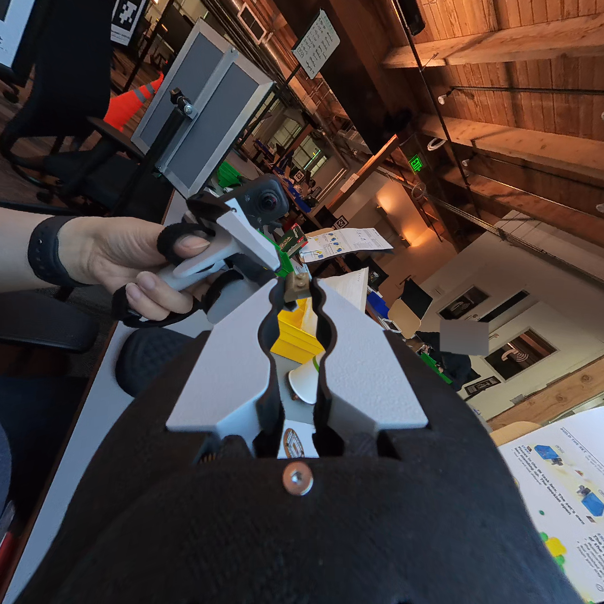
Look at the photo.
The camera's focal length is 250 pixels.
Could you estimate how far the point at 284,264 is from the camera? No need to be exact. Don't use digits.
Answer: One hundred two centimetres.
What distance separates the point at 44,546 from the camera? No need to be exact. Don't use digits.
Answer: Twenty centimetres.
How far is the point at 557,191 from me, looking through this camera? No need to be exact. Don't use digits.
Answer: Three hundred sixty-three centimetres.
